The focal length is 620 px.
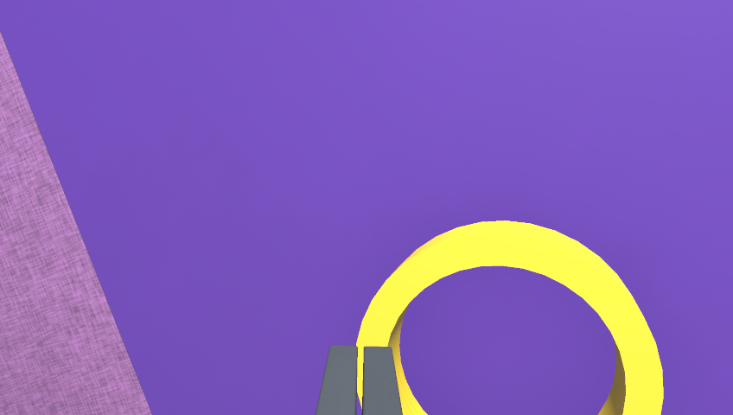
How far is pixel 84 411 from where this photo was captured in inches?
55.18

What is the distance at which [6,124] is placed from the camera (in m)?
1.350

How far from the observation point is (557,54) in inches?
8.00

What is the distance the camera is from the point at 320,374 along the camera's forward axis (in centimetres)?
24.2

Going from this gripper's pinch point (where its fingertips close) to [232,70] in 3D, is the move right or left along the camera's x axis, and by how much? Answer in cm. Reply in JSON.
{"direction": "left", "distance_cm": 5.0}

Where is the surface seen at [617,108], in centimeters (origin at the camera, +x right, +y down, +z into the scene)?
(8.2, -3.2, 20.1)

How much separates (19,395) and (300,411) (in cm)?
147.9

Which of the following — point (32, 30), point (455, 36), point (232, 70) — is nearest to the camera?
point (455, 36)

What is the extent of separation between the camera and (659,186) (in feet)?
0.658

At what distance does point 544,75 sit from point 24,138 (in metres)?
1.397

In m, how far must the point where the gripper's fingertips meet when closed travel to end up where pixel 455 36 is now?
0.138

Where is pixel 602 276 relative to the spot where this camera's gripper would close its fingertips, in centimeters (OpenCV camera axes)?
(7.3, -1.4, 7.2)

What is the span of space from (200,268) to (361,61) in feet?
0.345

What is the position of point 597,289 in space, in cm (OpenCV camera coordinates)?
(7.0, 2.5, 18.7)

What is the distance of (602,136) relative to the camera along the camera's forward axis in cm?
20.3

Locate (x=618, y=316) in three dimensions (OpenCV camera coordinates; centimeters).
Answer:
(7.6, 3.3, 18.6)

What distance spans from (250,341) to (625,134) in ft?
0.524

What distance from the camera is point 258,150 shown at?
236 mm

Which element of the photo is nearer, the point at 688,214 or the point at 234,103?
the point at 688,214

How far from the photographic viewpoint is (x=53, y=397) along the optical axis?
4.657 ft

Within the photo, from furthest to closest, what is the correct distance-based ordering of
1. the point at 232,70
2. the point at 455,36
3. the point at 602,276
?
the point at 232,70 > the point at 455,36 > the point at 602,276

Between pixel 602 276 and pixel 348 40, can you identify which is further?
pixel 348 40

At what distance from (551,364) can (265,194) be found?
4.80 inches

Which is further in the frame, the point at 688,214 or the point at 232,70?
the point at 232,70

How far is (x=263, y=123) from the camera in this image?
0.234 meters

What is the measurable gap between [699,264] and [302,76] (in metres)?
0.150
